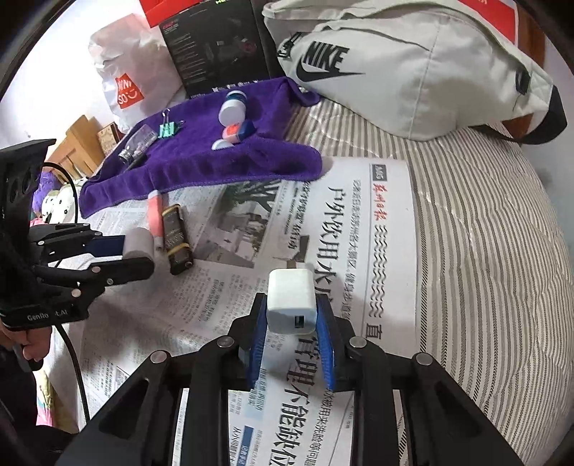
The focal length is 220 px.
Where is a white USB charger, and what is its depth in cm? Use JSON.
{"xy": [291, 304], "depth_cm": 10.7}
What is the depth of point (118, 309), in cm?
14.9
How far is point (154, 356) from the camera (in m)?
0.063
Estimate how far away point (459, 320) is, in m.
0.110
